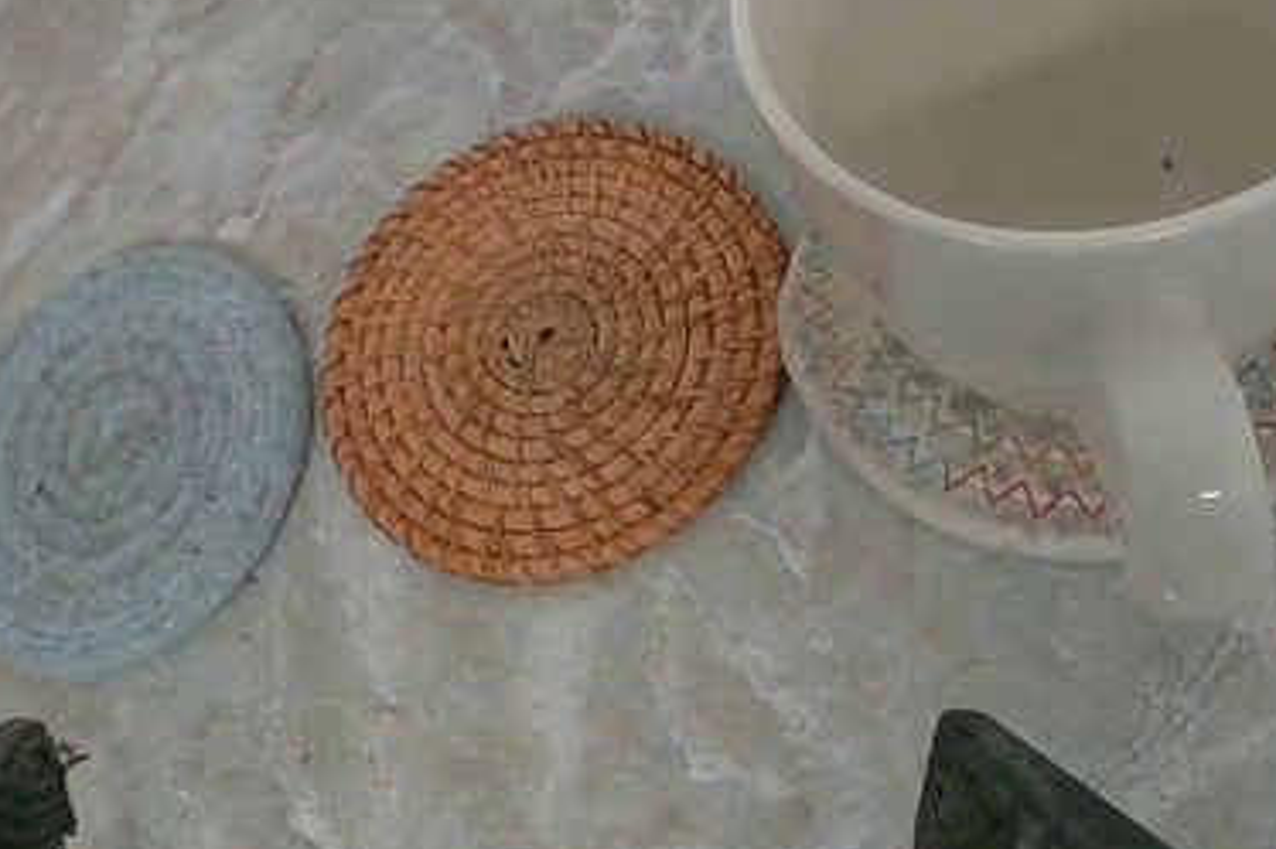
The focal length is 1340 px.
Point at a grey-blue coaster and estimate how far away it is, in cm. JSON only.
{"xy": [127, 455], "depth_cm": 32.1}
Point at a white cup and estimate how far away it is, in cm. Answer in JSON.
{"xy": [1100, 32], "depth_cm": 22.1}
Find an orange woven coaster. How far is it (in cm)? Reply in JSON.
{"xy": [554, 346], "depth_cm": 28.6}
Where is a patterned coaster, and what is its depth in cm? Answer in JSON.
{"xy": [997, 455], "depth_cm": 23.7}
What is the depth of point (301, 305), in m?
0.33
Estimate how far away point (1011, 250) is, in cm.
14.8
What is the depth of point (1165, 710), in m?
0.22
